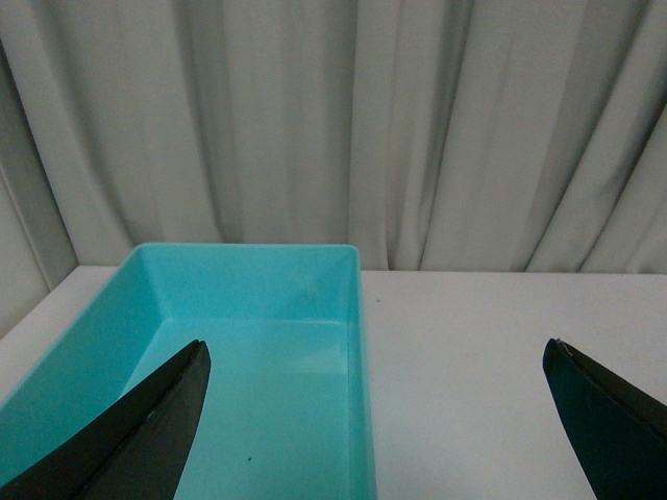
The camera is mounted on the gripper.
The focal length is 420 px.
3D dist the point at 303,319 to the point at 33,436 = 11 in
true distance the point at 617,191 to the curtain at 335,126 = 14 in
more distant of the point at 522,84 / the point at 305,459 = The point at 522,84
